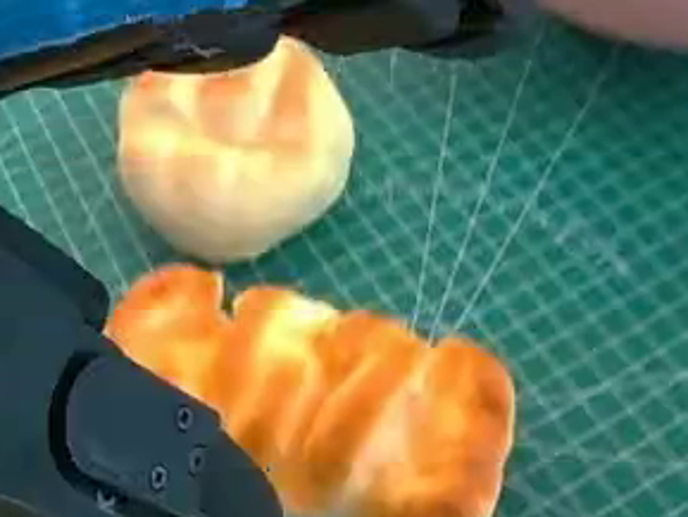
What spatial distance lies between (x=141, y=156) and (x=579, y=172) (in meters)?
0.144

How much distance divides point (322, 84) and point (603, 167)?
3.92 inches

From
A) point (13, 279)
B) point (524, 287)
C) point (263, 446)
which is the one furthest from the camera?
point (524, 287)

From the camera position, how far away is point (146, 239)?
31.0 cm

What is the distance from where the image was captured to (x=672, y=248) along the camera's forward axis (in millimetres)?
294

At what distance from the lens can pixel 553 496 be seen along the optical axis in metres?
0.251

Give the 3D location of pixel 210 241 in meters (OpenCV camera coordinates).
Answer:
(-0.041, -0.005, 0.288)

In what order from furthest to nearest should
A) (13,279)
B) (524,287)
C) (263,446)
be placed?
1. (524,287)
2. (263,446)
3. (13,279)

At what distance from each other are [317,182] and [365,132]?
0.049 metres

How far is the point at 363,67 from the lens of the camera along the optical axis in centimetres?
34.9

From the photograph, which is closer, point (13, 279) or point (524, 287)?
point (13, 279)

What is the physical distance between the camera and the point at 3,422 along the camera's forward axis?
0.086 m

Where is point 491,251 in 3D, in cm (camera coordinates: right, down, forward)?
(4.7, -0.2, 29.7)

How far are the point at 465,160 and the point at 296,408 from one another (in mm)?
128

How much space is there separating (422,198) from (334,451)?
118mm

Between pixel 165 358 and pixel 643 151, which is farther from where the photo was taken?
pixel 643 151

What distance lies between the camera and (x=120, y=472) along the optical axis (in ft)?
0.320

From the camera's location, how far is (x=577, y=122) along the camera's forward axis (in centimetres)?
32.6

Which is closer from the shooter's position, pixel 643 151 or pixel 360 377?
pixel 360 377

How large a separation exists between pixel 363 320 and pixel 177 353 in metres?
0.048

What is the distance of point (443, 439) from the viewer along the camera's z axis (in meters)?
0.223

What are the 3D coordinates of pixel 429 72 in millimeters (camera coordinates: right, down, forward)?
(32, -69, 345)

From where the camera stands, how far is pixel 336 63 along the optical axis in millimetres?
351
